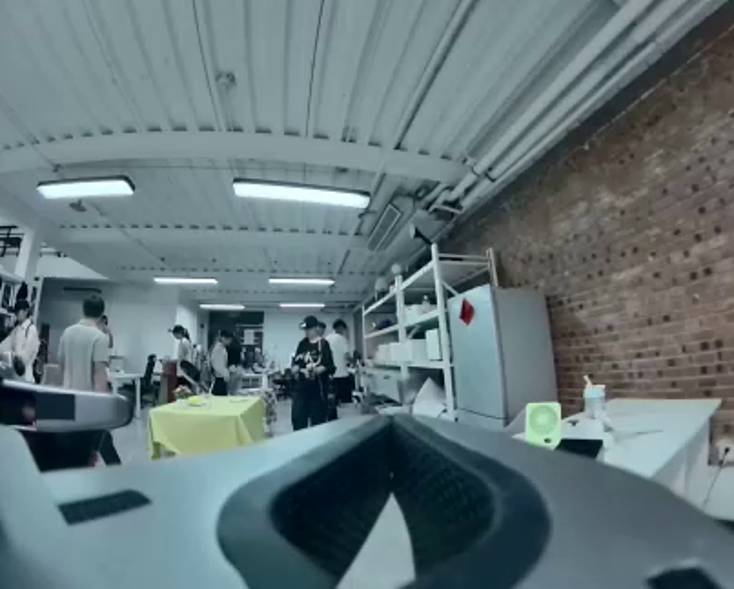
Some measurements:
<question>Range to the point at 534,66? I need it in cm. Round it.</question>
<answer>Maybe 135 cm.</answer>
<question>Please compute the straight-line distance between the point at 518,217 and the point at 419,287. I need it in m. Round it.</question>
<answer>Just about 1.29 m.</answer>
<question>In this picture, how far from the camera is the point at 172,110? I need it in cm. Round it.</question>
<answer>It's 169 cm away.</answer>
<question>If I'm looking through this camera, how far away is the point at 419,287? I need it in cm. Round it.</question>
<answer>Depth: 302 cm.</answer>
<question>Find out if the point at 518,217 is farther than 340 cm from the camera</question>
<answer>Nope</answer>
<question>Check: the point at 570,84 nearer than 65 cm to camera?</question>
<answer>Nope</answer>
